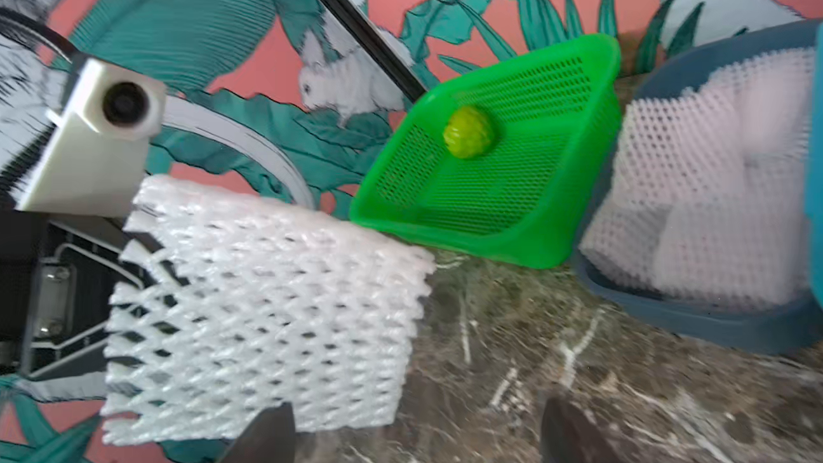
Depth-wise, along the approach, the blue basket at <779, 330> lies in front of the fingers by 12.4 cm.
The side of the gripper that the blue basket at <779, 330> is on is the right.
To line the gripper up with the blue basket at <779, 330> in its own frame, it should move 21.2 cm right and 9.6 cm down.
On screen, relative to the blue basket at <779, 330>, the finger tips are lower.
